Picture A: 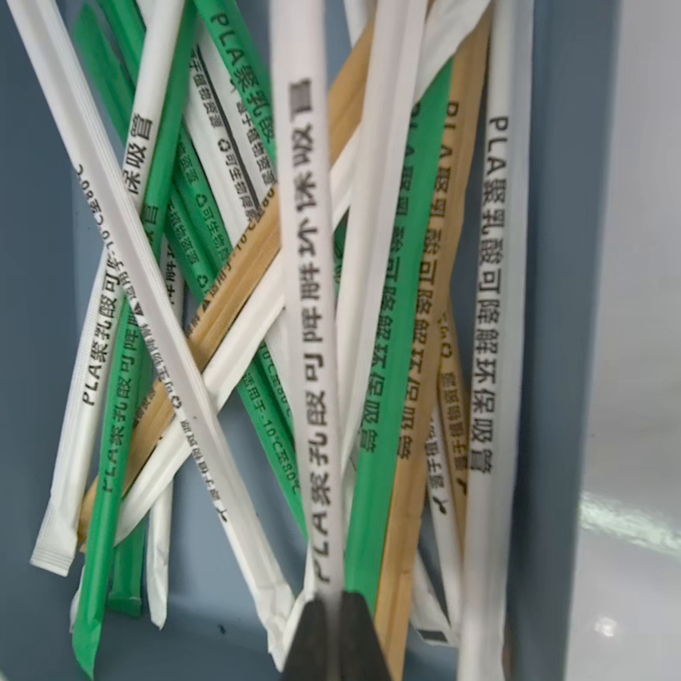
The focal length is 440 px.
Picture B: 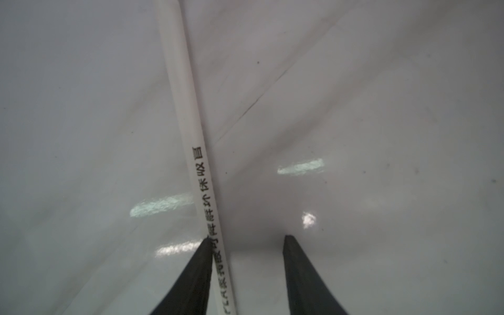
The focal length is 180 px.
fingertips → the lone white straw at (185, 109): 3.1 inches.
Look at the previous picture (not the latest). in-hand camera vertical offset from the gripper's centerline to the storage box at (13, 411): 0.4 inches up.
